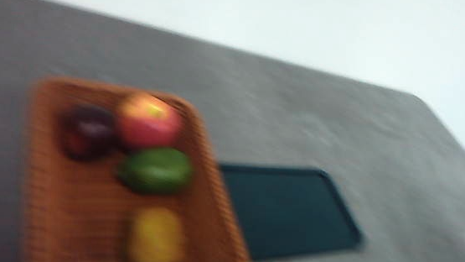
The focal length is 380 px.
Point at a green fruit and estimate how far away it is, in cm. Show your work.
Location: (157, 170)
Edge pixels: (118, 171), (192, 171)
Span in pixels = 192 - 118 = 74 px
Actual span ≈ 8.2 cm
Depth = focal length × actual span / span in pixels = 380 × 8.2 / 74 = 42.1 cm
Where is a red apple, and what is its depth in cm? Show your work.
Location: (150, 121)
Edge pixels: (117, 123), (180, 116)
Span in pixels = √((180 - 117)² + (123 - 116)²) = 63 px
Actual span ≈ 7.5 cm
Depth = focal length × actual span / span in pixels = 380 × 7.5 / 63 = 45.2 cm
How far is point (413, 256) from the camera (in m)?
0.646
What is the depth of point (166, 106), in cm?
47.1
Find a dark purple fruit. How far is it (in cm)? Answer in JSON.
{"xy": [90, 131], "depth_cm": 41.3}
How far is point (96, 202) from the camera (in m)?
0.419
